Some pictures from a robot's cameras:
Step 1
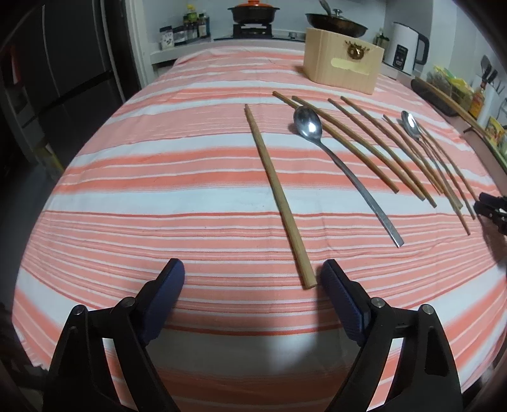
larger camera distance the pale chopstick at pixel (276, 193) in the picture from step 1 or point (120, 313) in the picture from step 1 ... the pale chopstick at pixel (276, 193) in the picture from step 1
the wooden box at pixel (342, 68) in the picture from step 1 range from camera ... 292 millimetres
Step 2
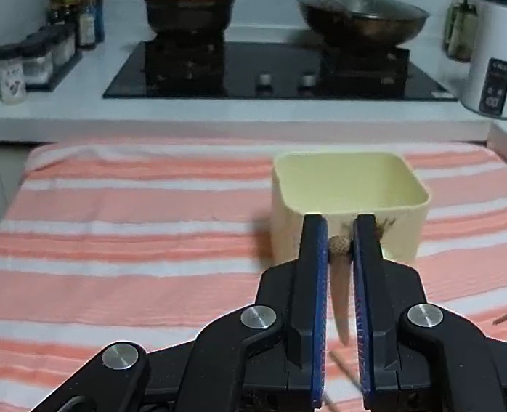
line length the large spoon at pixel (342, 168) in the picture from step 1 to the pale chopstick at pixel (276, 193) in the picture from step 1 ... 74 millimetres
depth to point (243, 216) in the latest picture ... 639 millimetres
